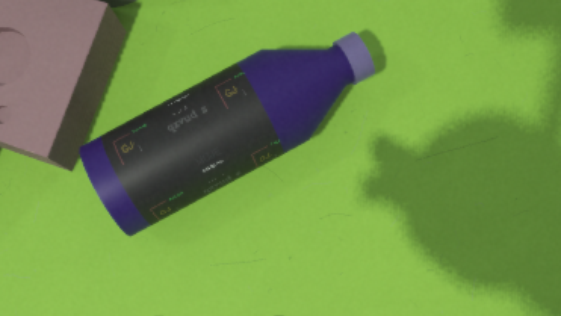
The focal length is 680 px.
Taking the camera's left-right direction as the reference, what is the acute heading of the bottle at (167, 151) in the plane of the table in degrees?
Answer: 29
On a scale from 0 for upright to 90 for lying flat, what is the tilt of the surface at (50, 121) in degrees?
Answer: 89
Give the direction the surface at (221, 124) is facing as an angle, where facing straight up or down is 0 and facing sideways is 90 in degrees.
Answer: 11
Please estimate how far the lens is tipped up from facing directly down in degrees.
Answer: 12
